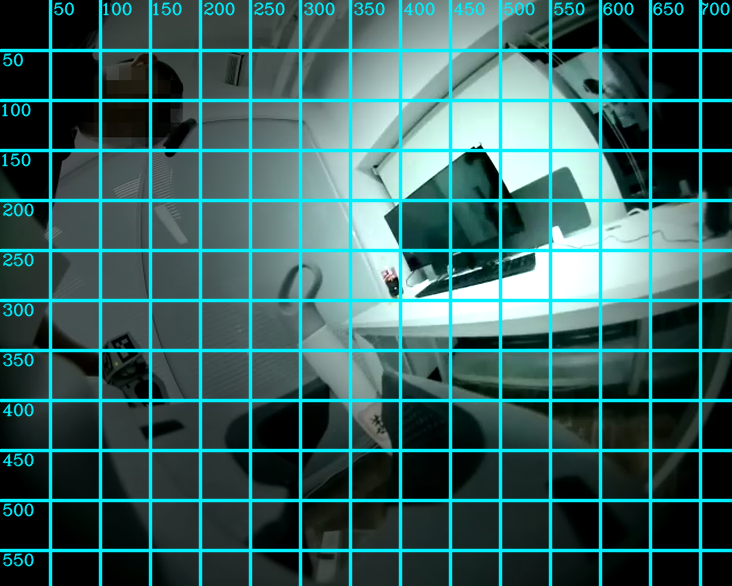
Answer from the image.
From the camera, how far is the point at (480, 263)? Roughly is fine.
28 inches
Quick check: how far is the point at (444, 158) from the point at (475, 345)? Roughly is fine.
52 inches
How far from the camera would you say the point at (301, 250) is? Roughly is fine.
34 inches
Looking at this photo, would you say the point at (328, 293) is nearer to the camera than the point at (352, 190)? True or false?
true
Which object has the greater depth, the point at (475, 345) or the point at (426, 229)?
the point at (475, 345)
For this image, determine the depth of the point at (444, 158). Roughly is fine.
32 inches
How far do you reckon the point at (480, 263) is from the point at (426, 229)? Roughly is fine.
12 inches
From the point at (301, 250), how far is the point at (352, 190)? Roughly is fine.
23 inches
